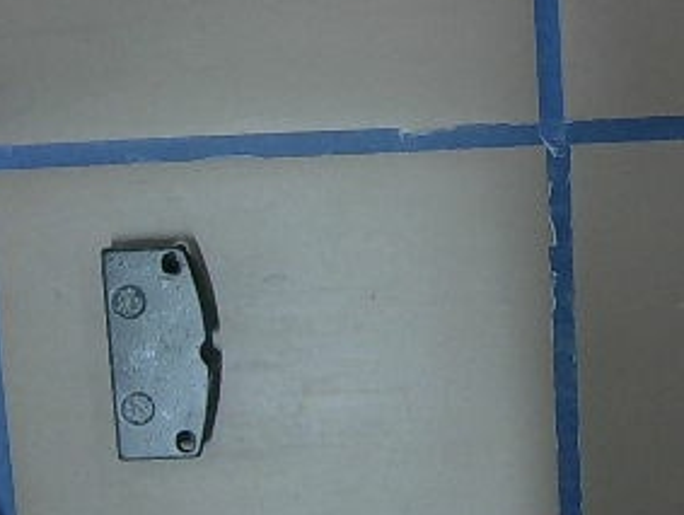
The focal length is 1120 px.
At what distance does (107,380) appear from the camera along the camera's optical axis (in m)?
0.493

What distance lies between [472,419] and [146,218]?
159mm

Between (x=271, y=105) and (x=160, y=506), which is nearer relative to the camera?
(x=271, y=105)

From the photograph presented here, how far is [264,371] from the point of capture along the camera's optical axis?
1.586 ft

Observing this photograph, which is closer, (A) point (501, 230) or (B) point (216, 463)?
(A) point (501, 230)

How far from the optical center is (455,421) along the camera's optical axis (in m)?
0.476

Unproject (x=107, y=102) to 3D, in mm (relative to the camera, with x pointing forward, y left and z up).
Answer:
(471, 94, 63)

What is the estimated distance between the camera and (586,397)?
0.467 metres

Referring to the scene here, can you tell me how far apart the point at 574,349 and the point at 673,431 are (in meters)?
0.055

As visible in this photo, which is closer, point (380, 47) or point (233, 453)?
point (380, 47)

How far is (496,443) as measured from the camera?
476 mm

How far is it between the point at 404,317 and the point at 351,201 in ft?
0.175

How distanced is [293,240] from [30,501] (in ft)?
0.528

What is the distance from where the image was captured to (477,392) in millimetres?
473

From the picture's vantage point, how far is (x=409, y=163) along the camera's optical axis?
45.9 cm

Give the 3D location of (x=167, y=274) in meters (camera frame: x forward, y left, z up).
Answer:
(0.471, 0.070, -0.006)

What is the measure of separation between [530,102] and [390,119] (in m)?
0.058

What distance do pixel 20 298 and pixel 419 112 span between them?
18.4 cm

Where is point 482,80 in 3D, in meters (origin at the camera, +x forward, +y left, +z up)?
(0.449, -0.056, 0.072)

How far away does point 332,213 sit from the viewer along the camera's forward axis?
0.467m

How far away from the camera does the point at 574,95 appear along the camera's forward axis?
0.445m
